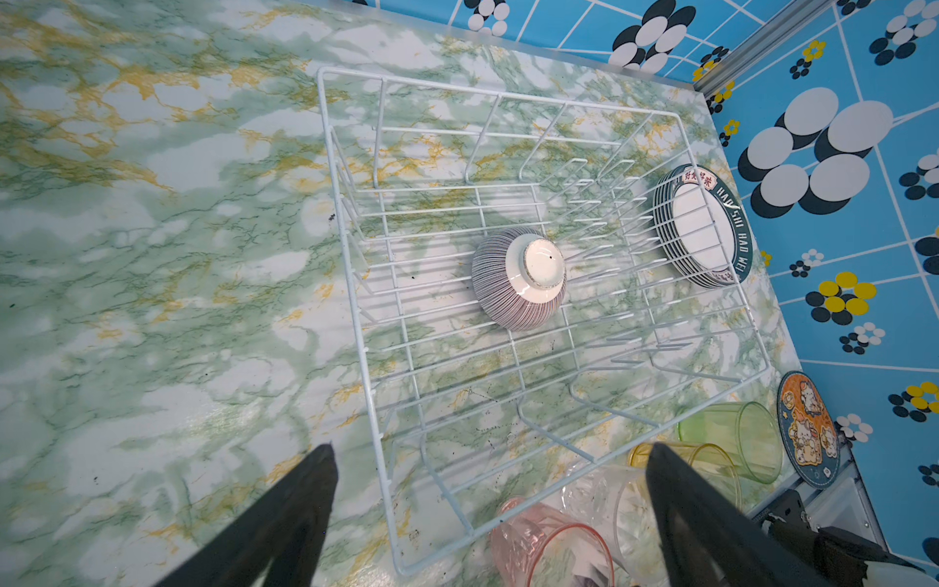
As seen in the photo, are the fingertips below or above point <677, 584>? above
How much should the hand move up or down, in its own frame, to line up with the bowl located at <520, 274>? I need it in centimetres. 6.0 down
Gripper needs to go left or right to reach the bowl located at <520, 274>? right
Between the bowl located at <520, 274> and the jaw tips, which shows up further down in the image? the jaw tips
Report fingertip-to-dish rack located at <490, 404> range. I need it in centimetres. 27.6
